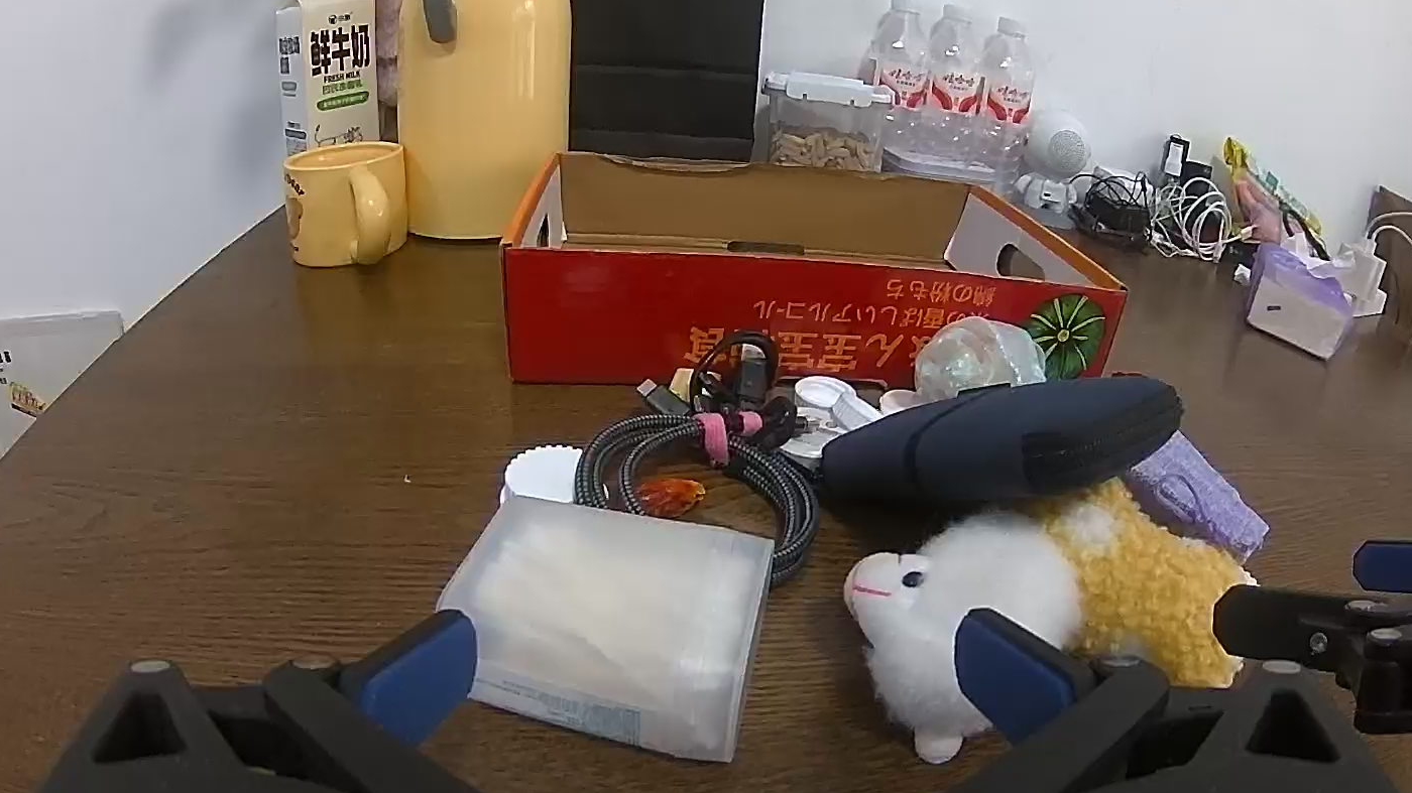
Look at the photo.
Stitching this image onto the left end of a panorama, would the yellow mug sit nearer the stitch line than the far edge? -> no
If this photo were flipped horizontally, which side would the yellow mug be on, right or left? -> right
